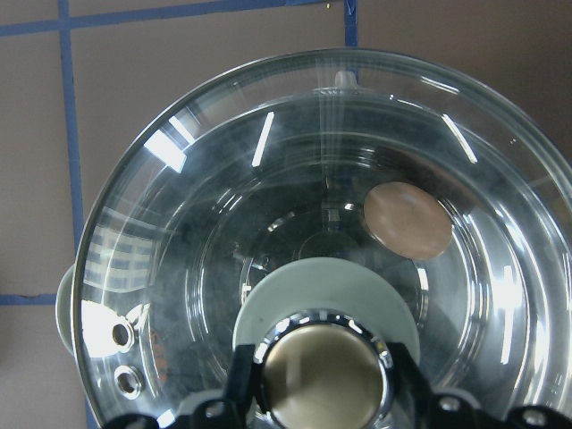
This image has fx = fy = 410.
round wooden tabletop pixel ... not found
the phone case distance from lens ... no phone case visible
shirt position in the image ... shirt not found
distance the knob at pixel <317, 370> to pixel <231, 172> ... 5.1 in
camera-to-pixel <553, 74> distance ... 12.3 in
estimated depth of pixel <450, 237> ... 9.5 in
